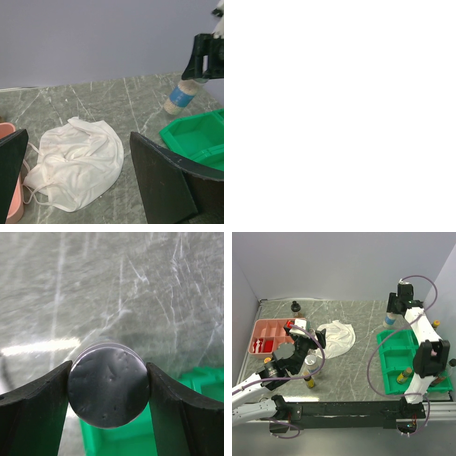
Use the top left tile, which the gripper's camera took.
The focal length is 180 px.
Question: how wide would u say the crumpled white cloth at column 77, row 163 is
Answer: about 27.7 centimeters

